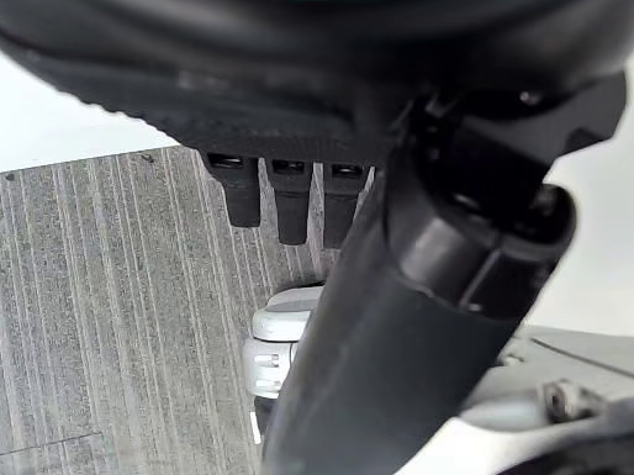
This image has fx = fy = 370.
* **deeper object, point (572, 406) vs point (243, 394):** Point (243, 394)
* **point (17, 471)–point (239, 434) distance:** 0.354 m
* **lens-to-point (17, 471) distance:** 0.630 m
